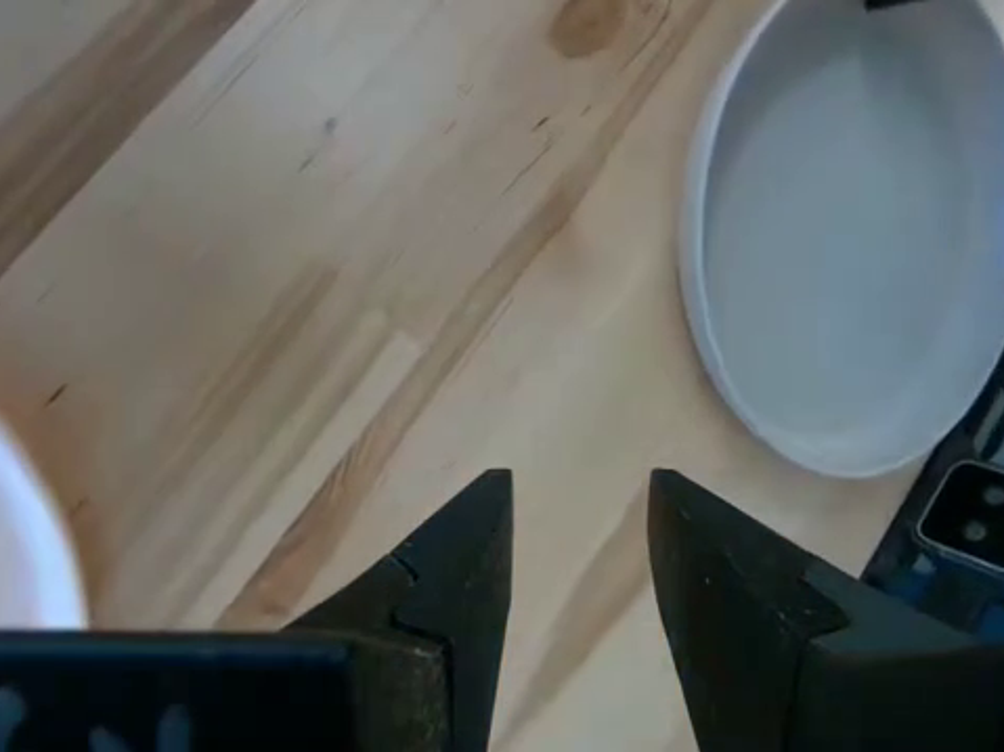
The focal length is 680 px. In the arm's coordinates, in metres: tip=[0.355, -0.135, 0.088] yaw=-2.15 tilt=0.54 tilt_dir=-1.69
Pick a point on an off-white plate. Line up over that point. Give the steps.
Off-white plate: pixel (856, 212)
Going straight down, the gripper lands at: (402, 415)
Gap right in the picture ≈ 0.184 m
Gap up in the picture ≈ 0.068 m
Picture right, in the arm's axes = (cos(yaw), sin(yaw)) = (cos(-2.15), sin(-2.15)) = (-0.547, -0.837)
Picture up, in the arm's axes = (-sin(yaw), cos(yaw)) = (0.837, -0.547)
Move = gap right × picture right + gap up × picture up = 0.184 × (-0.547, -0.837) + 0.068 × (0.837, -0.547) = (-0.044, -0.191) m
Target = tip + move = (0.355, -0.135) + (-0.044, -0.191) = (0.311, -0.326) m
Distance to move = √((-0.044)² + (-0.191)²) = 0.196 m
Lined up before moving (within 0.02 m)? 0.196 ≥ 0.02, so no
